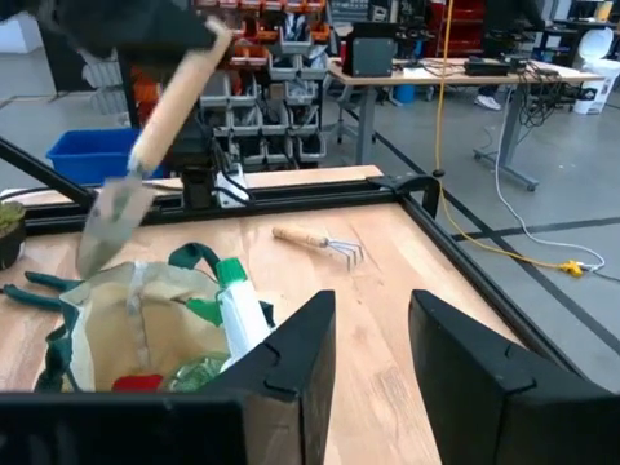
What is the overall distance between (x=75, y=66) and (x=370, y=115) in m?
3.263

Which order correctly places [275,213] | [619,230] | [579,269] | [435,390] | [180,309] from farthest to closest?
[619,230]
[579,269]
[275,213]
[180,309]
[435,390]

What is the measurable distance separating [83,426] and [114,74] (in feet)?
9.553

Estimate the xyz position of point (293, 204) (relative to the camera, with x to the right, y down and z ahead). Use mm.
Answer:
(-28, -50, 755)

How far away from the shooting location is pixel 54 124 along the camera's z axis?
144.40 inches

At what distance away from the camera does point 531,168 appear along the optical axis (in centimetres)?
327.6

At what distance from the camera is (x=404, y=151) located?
11.585 feet

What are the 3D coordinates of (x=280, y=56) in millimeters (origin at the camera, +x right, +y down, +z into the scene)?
(-149, -916, 2175)

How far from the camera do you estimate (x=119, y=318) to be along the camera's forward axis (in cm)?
37.9

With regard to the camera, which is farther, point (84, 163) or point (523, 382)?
point (84, 163)

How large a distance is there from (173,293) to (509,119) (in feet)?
9.867

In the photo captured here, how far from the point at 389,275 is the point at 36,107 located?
4.576 m

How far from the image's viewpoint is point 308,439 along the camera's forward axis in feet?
0.208

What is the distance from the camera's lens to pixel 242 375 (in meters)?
0.063

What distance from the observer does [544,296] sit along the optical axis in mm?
1904

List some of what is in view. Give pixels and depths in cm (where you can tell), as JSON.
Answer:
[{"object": "wooden-handled trowel", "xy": [160, 129], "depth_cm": 24.8}, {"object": "metal blade", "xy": [115, 226]}]

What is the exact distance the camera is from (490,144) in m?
3.735

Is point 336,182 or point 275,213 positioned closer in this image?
point 275,213
